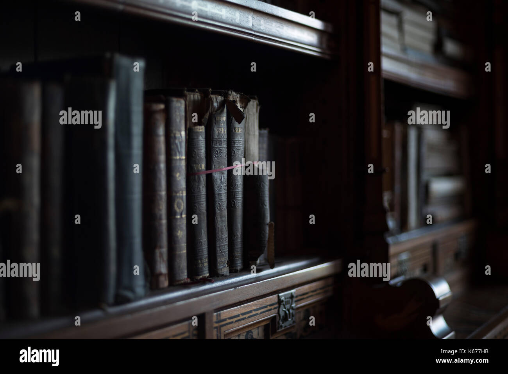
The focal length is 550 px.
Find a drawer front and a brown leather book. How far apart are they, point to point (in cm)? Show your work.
Drawer front: pixel (269, 314), depth ≈ 80.2 cm
Brown leather book: pixel (155, 195), depth ≈ 69.2 cm
Gap in the image plane ≈ 23.0 cm
Depth gap = 80.2 − 69.2 = 11.0 cm
Total distance = √(gap in the image plane² + depth gap²) = √(23.0² + 11.0²) = 25.5 cm
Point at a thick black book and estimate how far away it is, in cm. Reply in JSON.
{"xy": [123, 155], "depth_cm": 65.3}
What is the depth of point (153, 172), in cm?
69.1
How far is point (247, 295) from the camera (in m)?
0.761
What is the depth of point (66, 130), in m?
0.633
